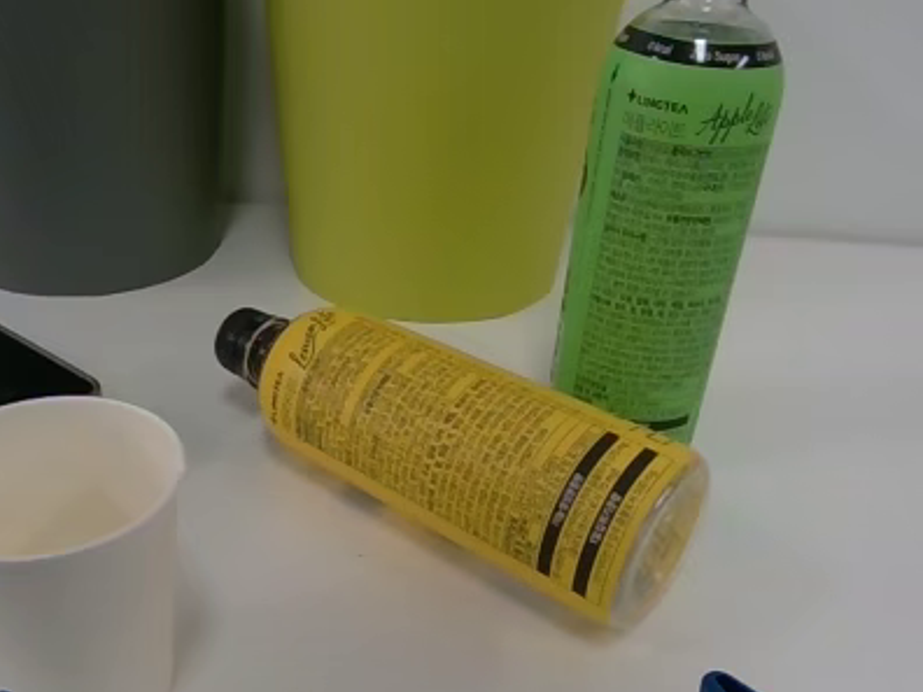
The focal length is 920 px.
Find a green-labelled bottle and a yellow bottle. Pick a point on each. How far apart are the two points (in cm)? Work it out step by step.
Green-labelled bottle: pixel (672, 208), depth ≈ 31.5 cm
Yellow bottle: pixel (469, 455), depth ≈ 30.0 cm
Offset in the image plane ≈ 11.2 cm
Depth offset = 31.5 − 30.0 = 1.5 cm
Distance = √(offset in the image plane² + depth offset²) = √(11.2² + 1.5²) = 11.3 cm
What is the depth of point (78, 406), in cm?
26.1
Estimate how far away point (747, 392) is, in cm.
44.1
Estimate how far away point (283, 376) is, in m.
0.350
